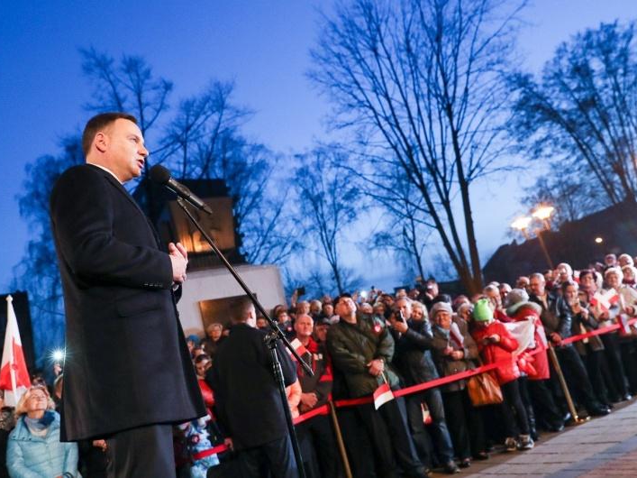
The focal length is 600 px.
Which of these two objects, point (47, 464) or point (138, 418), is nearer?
point (138, 418)

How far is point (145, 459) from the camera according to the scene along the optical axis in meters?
2.27

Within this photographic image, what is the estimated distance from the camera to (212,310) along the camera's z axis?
19170 millimetres

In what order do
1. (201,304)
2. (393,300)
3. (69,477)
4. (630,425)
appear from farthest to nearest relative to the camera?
(201,304) > (393,300) > (630,425) > (69,477)

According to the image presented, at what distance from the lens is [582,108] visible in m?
26.1

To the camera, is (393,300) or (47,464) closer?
(47,464)

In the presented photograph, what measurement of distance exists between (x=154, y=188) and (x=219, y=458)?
61.3 ft

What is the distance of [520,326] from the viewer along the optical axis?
349 inches

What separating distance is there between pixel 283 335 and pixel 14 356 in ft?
20.1

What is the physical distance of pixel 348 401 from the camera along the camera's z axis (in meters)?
8.01

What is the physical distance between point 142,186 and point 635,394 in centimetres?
1978

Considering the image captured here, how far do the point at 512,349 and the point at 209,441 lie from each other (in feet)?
14.5

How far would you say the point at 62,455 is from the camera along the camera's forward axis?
20.2 ft

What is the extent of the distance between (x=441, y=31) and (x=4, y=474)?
62.5ft

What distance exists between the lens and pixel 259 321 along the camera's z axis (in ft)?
41.7

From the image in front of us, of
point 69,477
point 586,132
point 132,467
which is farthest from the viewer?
point 586,132

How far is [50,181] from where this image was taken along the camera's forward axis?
1023 inches

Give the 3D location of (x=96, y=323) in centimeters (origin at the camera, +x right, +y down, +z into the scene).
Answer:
(-88, 34, 239)

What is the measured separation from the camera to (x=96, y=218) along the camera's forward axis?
8.05ft

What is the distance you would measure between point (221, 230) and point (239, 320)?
49.7 ft

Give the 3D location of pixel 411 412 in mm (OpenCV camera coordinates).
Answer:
(1268, 2369, 8125)

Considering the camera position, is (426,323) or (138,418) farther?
(426,323)

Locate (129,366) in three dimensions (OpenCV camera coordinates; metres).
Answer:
(-0.74, 0.50, 2.35)
